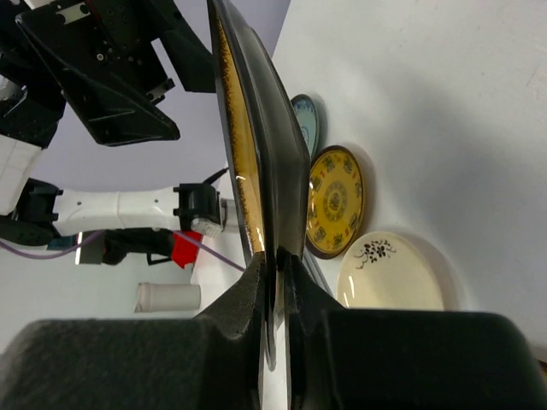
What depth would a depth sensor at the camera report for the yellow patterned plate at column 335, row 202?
0.447 m

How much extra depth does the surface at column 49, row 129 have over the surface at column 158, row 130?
0.113 m

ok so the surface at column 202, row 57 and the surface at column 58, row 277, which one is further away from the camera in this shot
The surface at column 58, row 277

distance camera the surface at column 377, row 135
0.391 m

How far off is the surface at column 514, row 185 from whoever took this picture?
0.248 m

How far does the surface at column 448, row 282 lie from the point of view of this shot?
0.290 m

